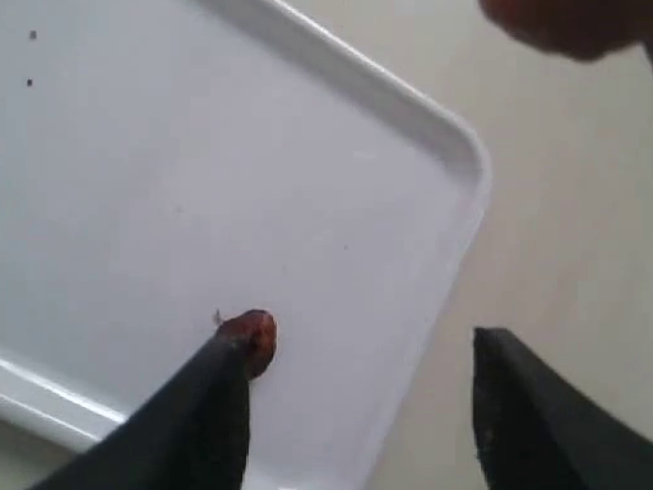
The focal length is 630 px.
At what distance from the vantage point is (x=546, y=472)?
0.270ft

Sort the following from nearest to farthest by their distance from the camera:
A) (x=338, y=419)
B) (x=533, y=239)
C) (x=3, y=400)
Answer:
1. (x=3, y=400)
2. (x=338, y=419)
3. (x=533, y=239)

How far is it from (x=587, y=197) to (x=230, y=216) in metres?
0.18

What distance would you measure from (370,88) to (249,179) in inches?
2.90

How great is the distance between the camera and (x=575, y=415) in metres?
0.09

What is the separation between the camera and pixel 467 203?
11.60 inches

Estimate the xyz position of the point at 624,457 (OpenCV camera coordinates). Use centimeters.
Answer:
(3.5, 2.5, 7.4)

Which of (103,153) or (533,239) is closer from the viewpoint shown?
(103,153)

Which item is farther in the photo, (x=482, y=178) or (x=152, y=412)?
(x=482, y=178)

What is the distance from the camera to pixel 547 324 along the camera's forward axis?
0.993ft

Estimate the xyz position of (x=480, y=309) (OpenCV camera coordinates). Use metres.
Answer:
(0.072, 0.030, 0.293)

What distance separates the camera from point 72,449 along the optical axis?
238mm

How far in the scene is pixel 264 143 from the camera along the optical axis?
273 mm

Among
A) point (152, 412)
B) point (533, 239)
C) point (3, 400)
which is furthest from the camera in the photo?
point (533, 239)

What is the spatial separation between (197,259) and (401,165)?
10.3cm

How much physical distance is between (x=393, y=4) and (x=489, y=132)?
79 millimetres

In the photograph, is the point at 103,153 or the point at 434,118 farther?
the point at 434,118

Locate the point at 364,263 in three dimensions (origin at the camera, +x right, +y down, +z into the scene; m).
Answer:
(0.017, 0.008, 0.279)

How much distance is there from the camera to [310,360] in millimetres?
267

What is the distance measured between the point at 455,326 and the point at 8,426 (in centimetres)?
18.3

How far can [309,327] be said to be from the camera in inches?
10.57

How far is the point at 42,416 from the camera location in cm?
23.6

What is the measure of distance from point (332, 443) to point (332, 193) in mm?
106
